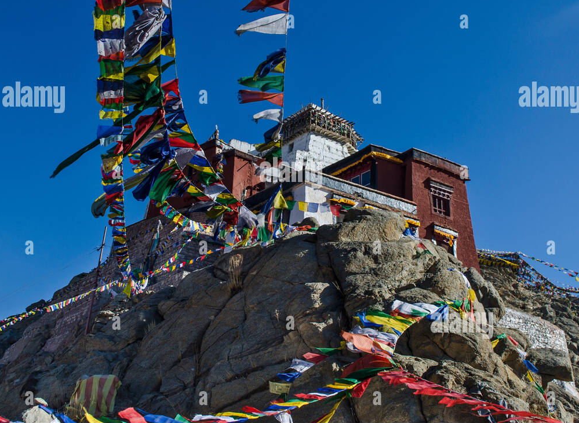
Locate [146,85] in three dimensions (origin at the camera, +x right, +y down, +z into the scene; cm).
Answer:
(-329, -291, 1366)

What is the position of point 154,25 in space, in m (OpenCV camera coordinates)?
(-3.07, -4.23, 13.41)

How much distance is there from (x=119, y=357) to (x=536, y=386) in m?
11.2

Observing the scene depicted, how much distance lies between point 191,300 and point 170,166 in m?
4.23

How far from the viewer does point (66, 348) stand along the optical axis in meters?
22.8

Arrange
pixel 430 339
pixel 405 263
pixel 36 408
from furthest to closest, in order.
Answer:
pixel 405 263 > pixel 430 339 > pixel 36 408

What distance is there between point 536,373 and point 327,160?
31437 mm

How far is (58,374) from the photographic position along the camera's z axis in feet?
56.0

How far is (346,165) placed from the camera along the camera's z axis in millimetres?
31731

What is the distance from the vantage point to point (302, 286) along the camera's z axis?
15.8 m

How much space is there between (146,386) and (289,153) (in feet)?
110

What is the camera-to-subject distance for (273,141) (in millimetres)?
15889

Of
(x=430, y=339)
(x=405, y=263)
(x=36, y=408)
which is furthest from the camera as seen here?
(x=405, y=263)

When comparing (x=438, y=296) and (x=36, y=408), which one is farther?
(x=438, y=296)

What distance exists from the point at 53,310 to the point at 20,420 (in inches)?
759

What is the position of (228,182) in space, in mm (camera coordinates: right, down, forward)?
(-2928, -1382, 28564)

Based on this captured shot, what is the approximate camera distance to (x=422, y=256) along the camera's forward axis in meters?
17.0

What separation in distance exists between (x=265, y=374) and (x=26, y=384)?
800cm

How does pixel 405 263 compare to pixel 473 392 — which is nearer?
pixel 473 392

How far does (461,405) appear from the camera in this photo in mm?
10986

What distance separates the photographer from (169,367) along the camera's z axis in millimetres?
15465

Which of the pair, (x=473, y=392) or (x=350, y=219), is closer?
(x=473, y=392)

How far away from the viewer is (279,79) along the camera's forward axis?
15.1 m
